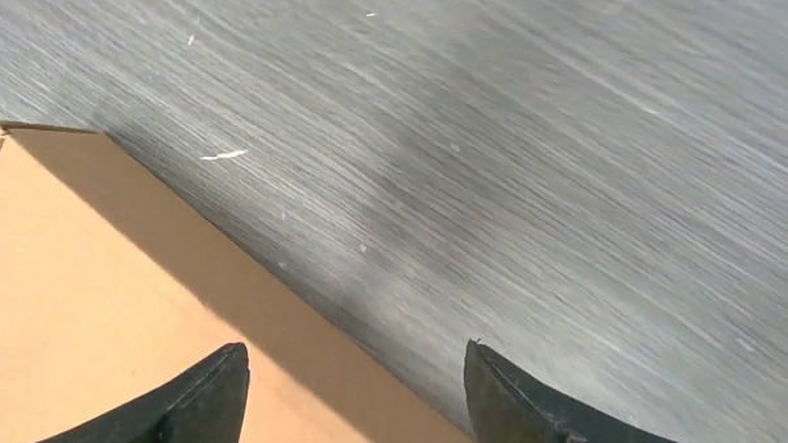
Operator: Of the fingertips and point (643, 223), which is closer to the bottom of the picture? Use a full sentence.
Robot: The fingertips are closer to the bottom edge than point (643, 223).
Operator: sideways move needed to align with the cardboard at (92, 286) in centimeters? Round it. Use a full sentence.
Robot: I need to move sideways to line up with the cardboard, and the move is 11 centimetres left.
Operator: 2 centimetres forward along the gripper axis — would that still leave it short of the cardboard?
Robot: yes
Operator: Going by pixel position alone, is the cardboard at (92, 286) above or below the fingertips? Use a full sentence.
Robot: In the image, the cardboard at (92, 286) is above the fingertips.
